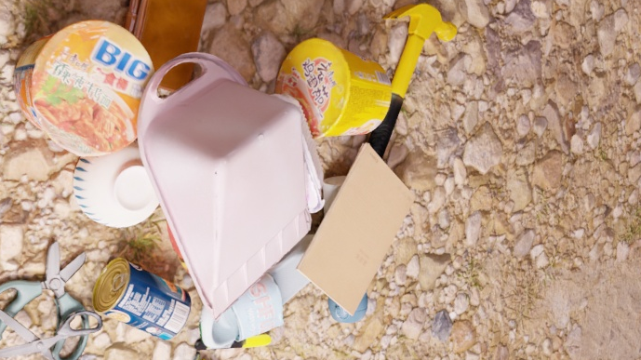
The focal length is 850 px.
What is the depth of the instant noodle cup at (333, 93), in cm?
118.5
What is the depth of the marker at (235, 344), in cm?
124.0
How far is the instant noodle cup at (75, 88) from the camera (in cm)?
99.1
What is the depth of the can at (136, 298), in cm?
111.2
